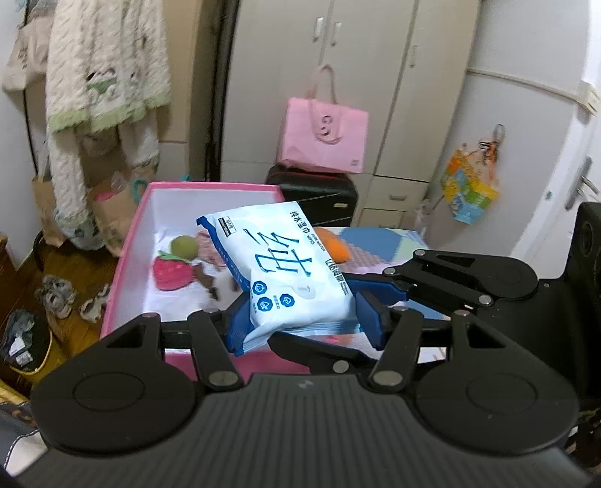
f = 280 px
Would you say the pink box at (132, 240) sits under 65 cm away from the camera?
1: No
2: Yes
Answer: 2
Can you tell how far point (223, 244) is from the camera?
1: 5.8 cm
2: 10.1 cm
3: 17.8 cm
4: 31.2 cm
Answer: 3
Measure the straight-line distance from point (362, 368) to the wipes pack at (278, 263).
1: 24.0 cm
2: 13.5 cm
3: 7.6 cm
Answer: 3
